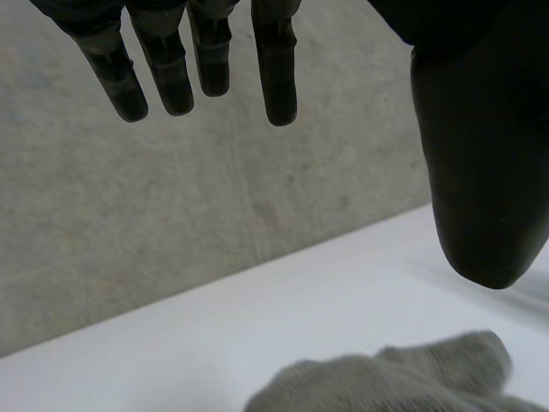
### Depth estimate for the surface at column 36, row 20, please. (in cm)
Around 52.3 cm.

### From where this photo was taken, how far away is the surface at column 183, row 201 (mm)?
I'd say 640 mm.

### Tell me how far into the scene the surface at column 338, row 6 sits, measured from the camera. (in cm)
The surface at column 338, row 6 sits about 69.6 cm away.

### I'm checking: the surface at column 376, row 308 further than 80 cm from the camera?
No

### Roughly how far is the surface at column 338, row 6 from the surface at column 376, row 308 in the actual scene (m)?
Somewhere around 0.576 m.

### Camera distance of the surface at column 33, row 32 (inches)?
The depth is 20.6 in.

